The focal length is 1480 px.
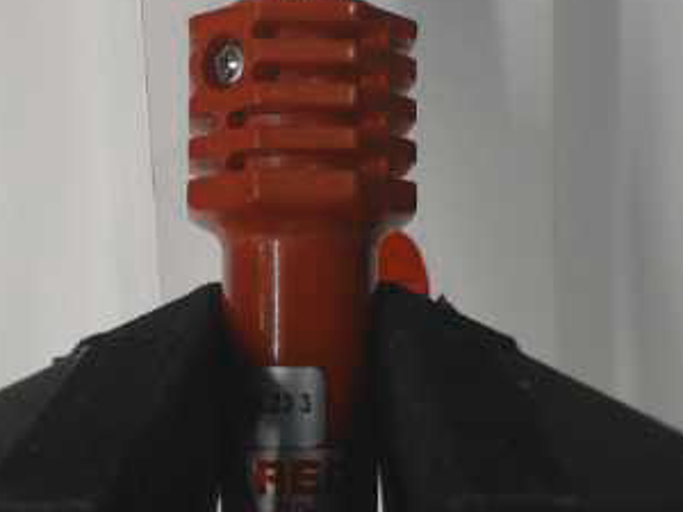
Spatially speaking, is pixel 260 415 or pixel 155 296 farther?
pixel 155 296

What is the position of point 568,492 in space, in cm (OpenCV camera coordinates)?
(1.3, 1.4, 8.6)

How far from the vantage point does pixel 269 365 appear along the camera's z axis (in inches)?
5.86

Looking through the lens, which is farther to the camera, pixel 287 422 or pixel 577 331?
pixel 577 331

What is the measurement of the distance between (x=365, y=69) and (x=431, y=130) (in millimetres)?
53

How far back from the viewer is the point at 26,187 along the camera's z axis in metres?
0.213

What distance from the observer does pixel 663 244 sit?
0.222 meters

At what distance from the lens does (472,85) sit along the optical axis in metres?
0.205

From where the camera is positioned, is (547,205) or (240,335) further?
(547,205)

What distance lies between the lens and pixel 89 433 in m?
0.100

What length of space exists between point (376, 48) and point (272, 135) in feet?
0.051

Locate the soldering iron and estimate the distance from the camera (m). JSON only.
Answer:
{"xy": [297, 144], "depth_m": 0.147}

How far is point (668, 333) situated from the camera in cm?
22.5

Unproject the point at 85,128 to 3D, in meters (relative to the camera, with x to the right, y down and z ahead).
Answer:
(-0.037, -0.018, 0.212)

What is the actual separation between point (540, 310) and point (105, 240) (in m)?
0.063

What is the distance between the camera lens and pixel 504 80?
8.10 inches

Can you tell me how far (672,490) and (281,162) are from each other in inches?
2.82

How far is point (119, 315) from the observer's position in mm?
217
